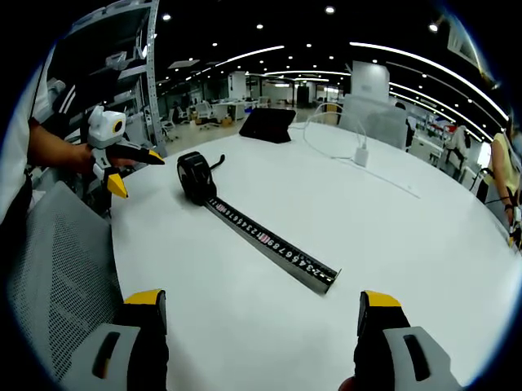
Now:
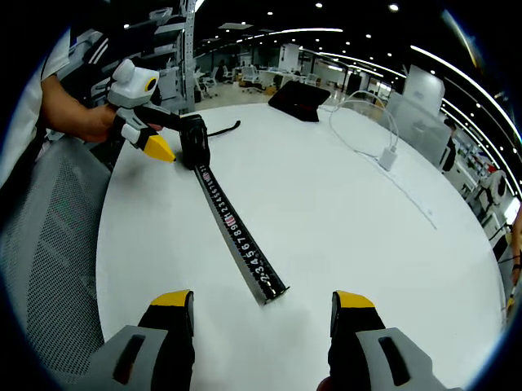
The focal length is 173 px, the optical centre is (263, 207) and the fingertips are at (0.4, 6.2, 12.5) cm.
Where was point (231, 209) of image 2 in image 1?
[261, 229]
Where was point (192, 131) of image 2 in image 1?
[196, 167]
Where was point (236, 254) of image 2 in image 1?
[283, 263]
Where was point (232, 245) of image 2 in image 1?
[275, 257]
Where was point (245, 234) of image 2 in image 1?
[283, 244]
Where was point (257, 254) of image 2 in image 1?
[302, 257]
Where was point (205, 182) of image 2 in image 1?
[221, 213]
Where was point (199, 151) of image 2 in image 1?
[205, 187]
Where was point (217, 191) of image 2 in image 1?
[238, 217]
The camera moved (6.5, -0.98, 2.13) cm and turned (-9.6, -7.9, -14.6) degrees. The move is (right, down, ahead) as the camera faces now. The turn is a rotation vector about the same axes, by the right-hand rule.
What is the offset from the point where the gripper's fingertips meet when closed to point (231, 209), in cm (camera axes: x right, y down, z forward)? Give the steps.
Match in image 1: (261, 229)
Lens distortion: small
Without the rotation = (261, 229) rotated by (9.6, 7.9, 14.6) degrees = (283, 202)
Parallax in x = 283 - 231 = 52 px
Pixels from centre = 283 - 263 = 20 px
Depth = (focal length * move right - pixels from centre * move ahead) / parallax = (173 * 6.5 - 20 * 2.13) / 52 = (1124.5 - 42.6) / 52 = 1081.9 / 52 = 20.8 cm
Right of the camera = (x - centre x) * depth / focal length = (231 - 263) * 20.8 / 173 = -3.8 cm
Down from the camera = (y - centre y) * depth / focal length = (209 - 207) * 20.8 / 173 = 0.2 cm
Offset = (right, down, depth) - fingertips = (-3.8, 0.2, 20.8) - (0.4, 6.2, 12.5) = (-4.2, -6.0, 8.3) cm
If I closed now, would that point be between the fingertips? no
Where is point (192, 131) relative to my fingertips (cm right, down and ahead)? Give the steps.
Match in image 1: (196, 167)
Lens distortion: too large to triangulate
Depth: about 24.1 cm
Right of the camera: about -11.4 cm
Down from the camera: about -12.2 cm
Offset = (right, down, depth) - fingertips = (-11.4, -12.2, 24.1) - (0.4, 6.2, 12.5) = (-11.8, -18.4, 11.6) cm
If I closed now, would that point be between the fingertips? no
